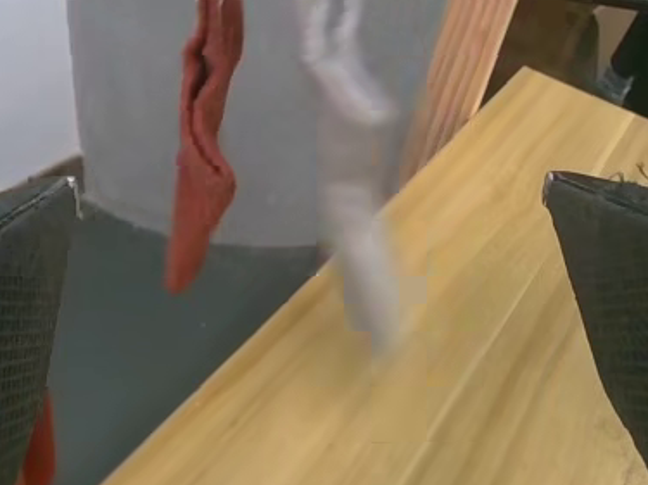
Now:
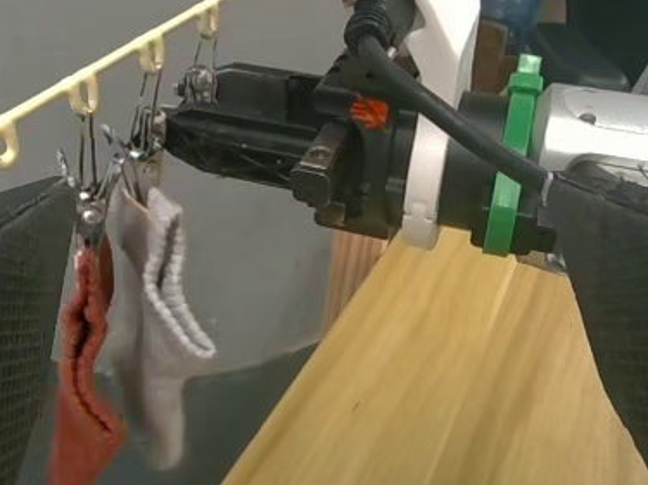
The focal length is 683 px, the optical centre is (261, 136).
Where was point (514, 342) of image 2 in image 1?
hidden
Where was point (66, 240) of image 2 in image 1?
on the gripper
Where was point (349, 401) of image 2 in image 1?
[425, 246]
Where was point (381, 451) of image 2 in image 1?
[453, 294]
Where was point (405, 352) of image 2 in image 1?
[487, 210]
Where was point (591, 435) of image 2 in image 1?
out of view
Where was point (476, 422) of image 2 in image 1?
[555, 283]
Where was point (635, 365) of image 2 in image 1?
on the gripper
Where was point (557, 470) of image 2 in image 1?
hidden
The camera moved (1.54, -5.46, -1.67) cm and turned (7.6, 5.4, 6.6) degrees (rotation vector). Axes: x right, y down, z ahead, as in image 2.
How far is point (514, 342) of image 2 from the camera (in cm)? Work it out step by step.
Match in image 1: hidden, so can't triangulate
Estimated depth ~ 47.3 cm
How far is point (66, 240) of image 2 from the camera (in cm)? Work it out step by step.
Match in image 1: it moves with the camera, so can't triangulate
Estimated depth ~ 9.8 cm
